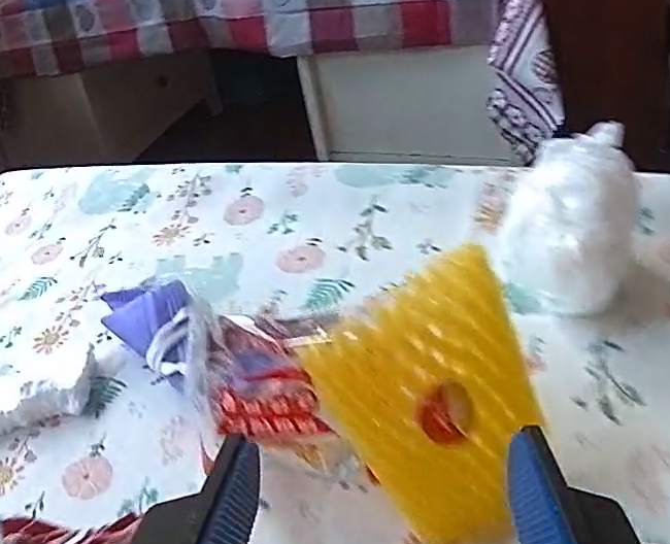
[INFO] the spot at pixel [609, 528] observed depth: 0.085 m.
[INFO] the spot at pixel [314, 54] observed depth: 1.047 m.
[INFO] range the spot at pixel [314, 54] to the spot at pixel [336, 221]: 0.796 m.
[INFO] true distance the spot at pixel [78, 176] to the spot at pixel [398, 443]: 0.340 m.
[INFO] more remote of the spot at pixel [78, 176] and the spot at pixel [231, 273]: The spot at pixel [78, 176].
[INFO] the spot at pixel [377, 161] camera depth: 1.156 m.
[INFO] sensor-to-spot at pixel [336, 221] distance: 0.332 m.
